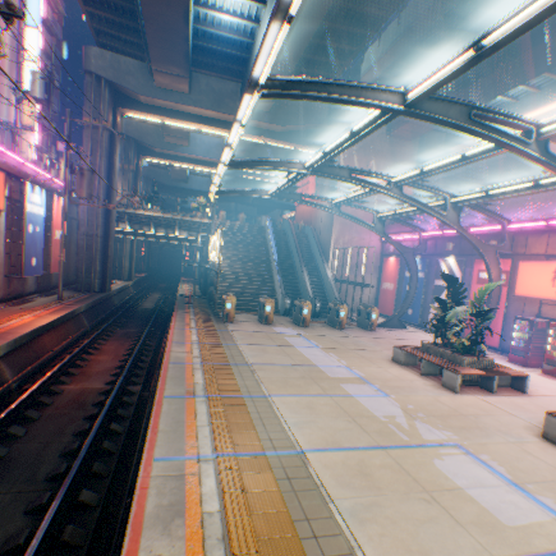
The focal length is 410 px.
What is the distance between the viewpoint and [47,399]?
1168 centimetres

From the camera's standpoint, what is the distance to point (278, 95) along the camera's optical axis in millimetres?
8224

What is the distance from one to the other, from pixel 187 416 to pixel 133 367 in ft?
26.1

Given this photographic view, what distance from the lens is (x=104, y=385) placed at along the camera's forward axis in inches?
532

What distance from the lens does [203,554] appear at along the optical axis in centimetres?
429

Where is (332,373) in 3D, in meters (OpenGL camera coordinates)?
(1.73, -2.98, -12.25)

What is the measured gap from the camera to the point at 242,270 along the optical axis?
29499 millimetres

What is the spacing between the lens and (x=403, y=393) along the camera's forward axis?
10.7 meters

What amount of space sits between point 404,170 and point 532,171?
68.4 feet

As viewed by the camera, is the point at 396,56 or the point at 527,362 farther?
the point at 396,56

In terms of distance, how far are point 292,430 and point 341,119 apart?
93.3 feet

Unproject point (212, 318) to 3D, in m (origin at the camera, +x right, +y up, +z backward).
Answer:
(-3.30, -2.24, -21.87)

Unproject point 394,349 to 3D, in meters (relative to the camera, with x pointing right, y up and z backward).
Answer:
(4.41, -2.72, -14.79)

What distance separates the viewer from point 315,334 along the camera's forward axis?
19.6 metres

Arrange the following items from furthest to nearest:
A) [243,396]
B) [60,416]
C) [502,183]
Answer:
[502,183]
[60,416]
[243,396]

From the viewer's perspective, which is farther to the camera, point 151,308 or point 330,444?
point 151,308

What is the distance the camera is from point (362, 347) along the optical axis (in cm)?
1727

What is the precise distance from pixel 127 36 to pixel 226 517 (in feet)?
92.1

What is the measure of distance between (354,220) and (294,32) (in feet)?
31.4

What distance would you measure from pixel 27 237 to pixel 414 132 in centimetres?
2519

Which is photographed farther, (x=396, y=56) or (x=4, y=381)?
(x=396, y=56)

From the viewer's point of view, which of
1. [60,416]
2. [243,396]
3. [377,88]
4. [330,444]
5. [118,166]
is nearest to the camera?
[330,444]

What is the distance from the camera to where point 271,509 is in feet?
16.8
